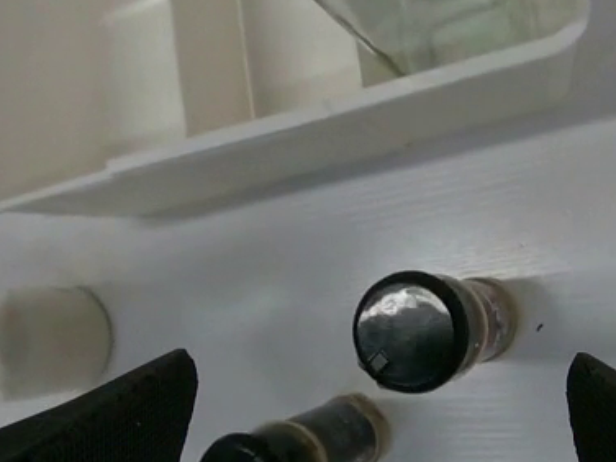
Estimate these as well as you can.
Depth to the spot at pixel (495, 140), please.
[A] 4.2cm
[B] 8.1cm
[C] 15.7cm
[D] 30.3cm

[D] 30.3cm

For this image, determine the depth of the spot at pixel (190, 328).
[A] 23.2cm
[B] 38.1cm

[B] 38.1cm

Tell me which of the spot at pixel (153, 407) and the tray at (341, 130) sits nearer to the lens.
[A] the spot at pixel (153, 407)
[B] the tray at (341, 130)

[A] the spot at pixel (153, 407)

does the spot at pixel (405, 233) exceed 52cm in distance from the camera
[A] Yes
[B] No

[B] No

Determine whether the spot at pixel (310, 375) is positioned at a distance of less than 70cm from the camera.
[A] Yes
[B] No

[A] Yes

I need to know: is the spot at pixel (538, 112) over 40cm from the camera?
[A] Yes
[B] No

[B] No

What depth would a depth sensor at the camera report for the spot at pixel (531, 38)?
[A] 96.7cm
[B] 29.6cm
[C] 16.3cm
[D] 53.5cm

[B] 29.6cm

